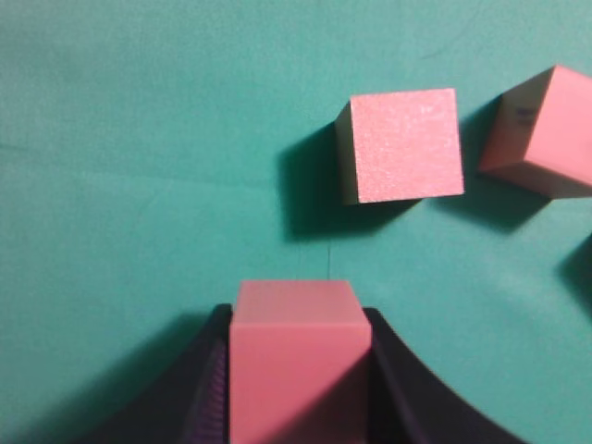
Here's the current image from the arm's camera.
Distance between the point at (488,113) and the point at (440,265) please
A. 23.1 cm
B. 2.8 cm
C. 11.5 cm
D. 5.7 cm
D. 5.7 cm
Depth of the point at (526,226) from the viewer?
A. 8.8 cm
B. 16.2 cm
B. 16.2 cm
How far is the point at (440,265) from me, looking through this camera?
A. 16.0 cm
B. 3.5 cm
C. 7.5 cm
A. 16.0 cm
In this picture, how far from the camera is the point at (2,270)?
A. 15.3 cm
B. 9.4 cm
A. 15.3 cm
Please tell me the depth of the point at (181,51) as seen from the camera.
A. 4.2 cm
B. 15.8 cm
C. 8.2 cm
B. 15.8 cm
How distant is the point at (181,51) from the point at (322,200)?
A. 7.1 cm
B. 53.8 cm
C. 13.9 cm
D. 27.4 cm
A. 7.1 cm
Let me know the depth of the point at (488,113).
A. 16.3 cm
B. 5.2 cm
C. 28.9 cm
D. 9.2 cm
A. 16.3 cm
